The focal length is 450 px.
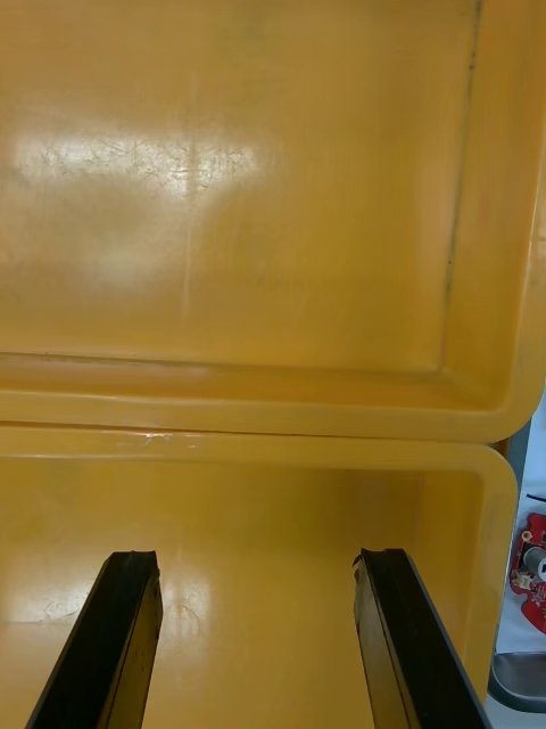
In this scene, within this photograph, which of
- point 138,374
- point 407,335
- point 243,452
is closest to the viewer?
point 243,452

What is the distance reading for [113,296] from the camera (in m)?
0.256

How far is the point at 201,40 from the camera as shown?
0.780 ft

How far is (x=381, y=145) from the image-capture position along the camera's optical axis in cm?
24.8

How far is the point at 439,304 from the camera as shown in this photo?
262mm

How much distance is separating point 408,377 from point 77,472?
0.206 meters

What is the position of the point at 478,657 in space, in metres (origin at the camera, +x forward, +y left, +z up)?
(0.223, -0.110, -0.154)

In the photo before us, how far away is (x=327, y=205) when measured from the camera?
0.827 feet

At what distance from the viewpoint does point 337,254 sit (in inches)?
10.09

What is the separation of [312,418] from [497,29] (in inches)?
8.57

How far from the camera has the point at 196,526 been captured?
10.94 inches

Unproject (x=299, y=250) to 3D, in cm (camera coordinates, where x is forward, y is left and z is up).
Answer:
(25.5, -2.2, 5.9)

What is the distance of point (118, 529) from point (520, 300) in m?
0.256

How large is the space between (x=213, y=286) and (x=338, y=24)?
157mm

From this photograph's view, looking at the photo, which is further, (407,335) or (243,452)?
(407,335)

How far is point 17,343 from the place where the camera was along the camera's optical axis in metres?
0.258

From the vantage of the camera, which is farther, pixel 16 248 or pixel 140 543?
pixel 140 543

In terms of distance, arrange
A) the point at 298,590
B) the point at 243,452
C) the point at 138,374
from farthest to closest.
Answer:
the point at 298,590 > the point at 138,374 > the point at 243,452

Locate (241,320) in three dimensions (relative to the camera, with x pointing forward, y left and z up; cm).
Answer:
(26.0, 1.2, 1.9)

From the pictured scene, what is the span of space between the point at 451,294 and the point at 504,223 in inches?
2.23

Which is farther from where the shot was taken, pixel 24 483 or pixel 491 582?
pixel 24 483

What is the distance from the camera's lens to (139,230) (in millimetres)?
251

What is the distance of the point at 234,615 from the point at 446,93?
1.109ft
